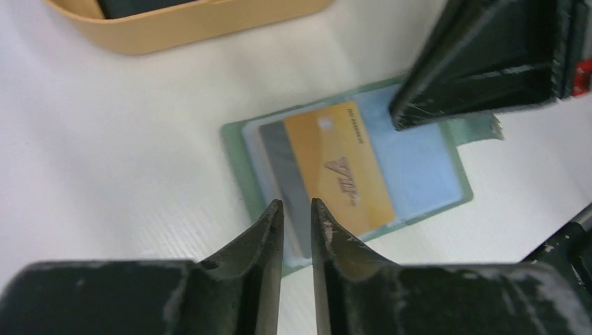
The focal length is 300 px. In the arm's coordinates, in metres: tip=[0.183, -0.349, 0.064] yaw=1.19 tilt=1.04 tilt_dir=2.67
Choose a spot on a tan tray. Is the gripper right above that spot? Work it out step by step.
Tan tray: at (169, 27)
Where the gripper would land: (284, 208)
Gap right in the image ≈ -0.071 m
Gap up in the image ≈ 0.102 m
Image right, in the arm's axes = (cos(yaw), sin(yaw)) = (cos(1.19), sin(1.19)) = (0.372, 0.928)
Image up, in the arm's axes = (-sin(yaw), cos(yaw)) = (-0.928, 0.372)
Move = gap right · image right + gap up · image up = -0.071 · (0.372, 0.928) + 0.102 · (-0.928, 0.372) = (-0.121, -0.028) m
Target = tip + move = (0.183, -0.349) + (-0.121, -0.028) = (0.062, -0.377) m
Length of the move = √((-0.121)² + (-0.028)²) = 0.124 m
Lined up (within 0.02 m)? 0.124 ≥ 0.02, so no
